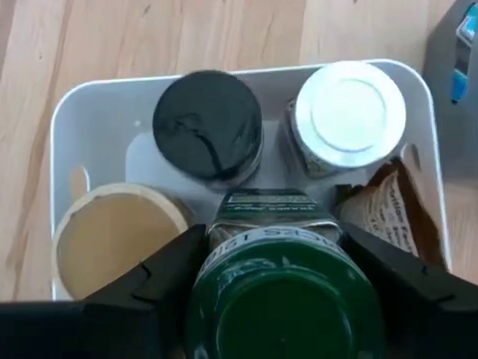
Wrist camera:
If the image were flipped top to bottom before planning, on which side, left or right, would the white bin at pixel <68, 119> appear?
Left.
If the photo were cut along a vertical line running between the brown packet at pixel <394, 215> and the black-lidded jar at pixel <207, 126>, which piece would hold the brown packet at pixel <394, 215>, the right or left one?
Right.
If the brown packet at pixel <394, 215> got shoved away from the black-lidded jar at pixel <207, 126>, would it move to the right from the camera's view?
Yes.
